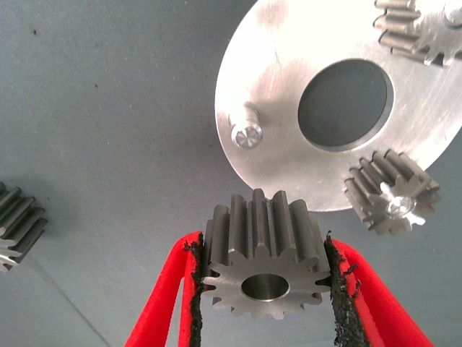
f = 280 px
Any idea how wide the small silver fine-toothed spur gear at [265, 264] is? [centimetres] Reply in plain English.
The true width of the small silver fine-toothed spur gear at [265, 264] is 3.7 centimetres.
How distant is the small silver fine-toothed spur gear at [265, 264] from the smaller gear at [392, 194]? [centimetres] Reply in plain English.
The actual distance between the smaller gear at [392, 194] and the small silver fine-toothed spur gear at [265, 264] is close to 10.0 centimetres.
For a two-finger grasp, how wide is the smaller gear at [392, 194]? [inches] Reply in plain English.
In reality, the smaller gear at [392, 194] is 1.8 inches wide.
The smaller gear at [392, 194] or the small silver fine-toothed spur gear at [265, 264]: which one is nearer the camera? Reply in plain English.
Of the smaller gear at [392, 194] and the small silver fine-toothed spur gear at [265, 264], the camera is closer to the small silver fine-toothed spur gear.
